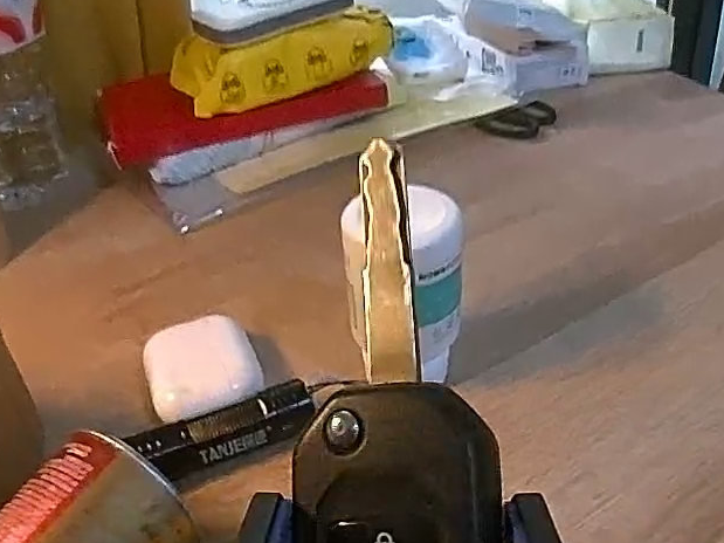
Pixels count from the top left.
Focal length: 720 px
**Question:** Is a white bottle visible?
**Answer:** Yes

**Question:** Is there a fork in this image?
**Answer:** No

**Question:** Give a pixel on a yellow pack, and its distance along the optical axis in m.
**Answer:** (278,59), 0.417 m

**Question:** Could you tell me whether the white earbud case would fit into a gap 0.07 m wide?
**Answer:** Yes

